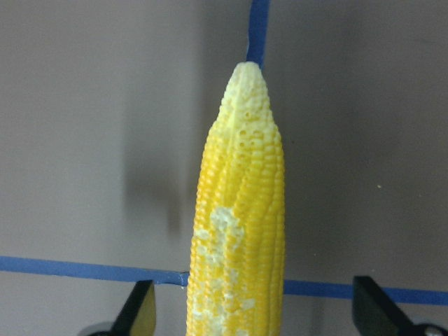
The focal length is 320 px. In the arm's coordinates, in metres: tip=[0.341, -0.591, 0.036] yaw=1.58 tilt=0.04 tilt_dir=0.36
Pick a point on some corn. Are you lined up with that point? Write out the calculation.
Corn: at (235, 281)
Where the gripper would land: (251, 285)
Gap right in the image ~ -0.008 m
Gap up in the image ~ 0.004 m
Image right, in the arm's axes = (cos(yaw), sin(yaw)) = (cos(1.58), sin(1.58)) = (-0.009, 1.000)
Image up, in the arm's axes = (-sin(yaw), cos(yaw)) = (-1.000, -0.009)
Move = gap right * image right + gap up * image up = -0.008 * (-0.009, 1.000) + 0.004 * (-1.000, -0.009) = (-0.004, -0.008) m
New position = tip + move = (0.341, -0.591) + (-0.004, -0.008) = (0.337, -0.599) m
Distance to move = sqrt((-0.004)**2 + (-0.008)**2) = 0.009 m
Lined up (within 0.02 m)? 0.009 < 0.02, so yes
